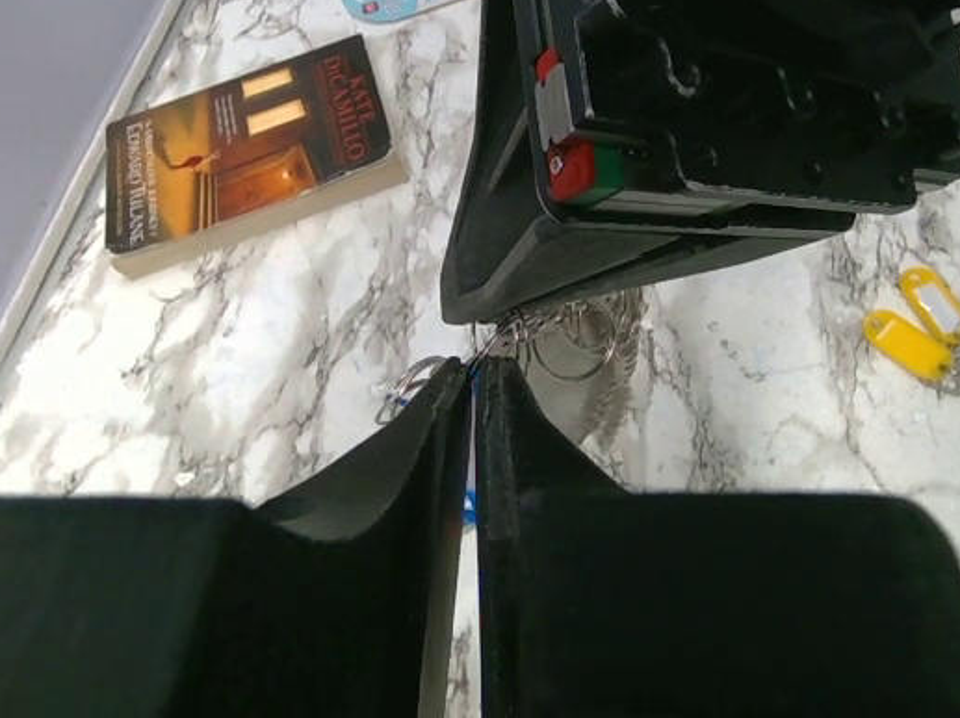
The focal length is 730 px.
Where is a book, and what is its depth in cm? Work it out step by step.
Pixel: (236, 153)
Edge pixels: (106, 207), (382, 108)
Apparent size = √((382 - 106)² + (207 - 108)²) = 293 px
Real size ≈ 19.6 cm
Depth = focal length · real size / apparent size = 730 · 19.6 / 293 = 48.8 cm
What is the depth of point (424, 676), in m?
0.069
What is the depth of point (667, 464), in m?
0.385
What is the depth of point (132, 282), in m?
0.481
